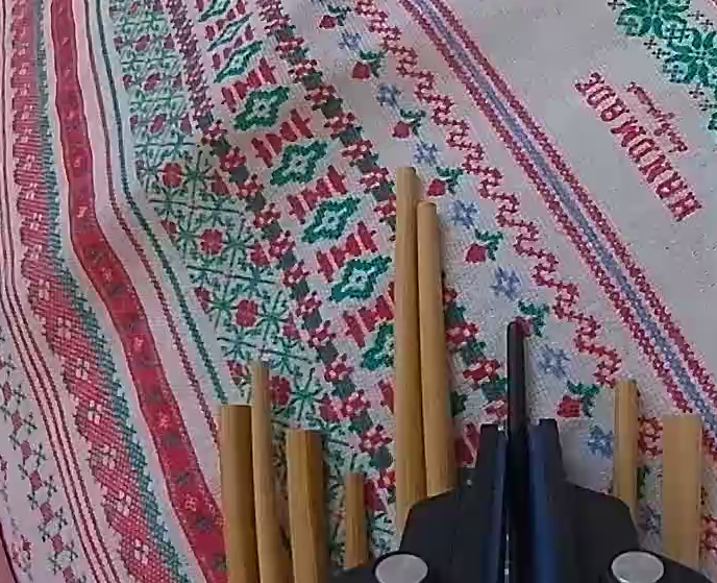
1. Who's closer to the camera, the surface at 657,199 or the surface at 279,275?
the surface at 657,199
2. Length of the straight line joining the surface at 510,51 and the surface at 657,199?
5.2 centimeters
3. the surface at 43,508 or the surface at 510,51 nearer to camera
the surface at 510,51
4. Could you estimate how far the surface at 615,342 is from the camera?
11.9 centimeters
